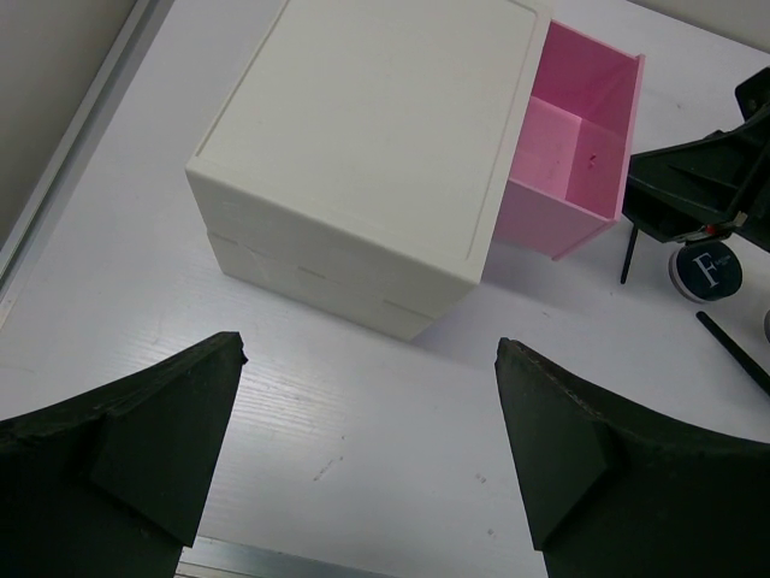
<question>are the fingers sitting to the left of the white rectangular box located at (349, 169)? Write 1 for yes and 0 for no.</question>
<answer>0</answer>
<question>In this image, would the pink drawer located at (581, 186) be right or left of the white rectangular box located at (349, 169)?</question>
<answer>right</answer>
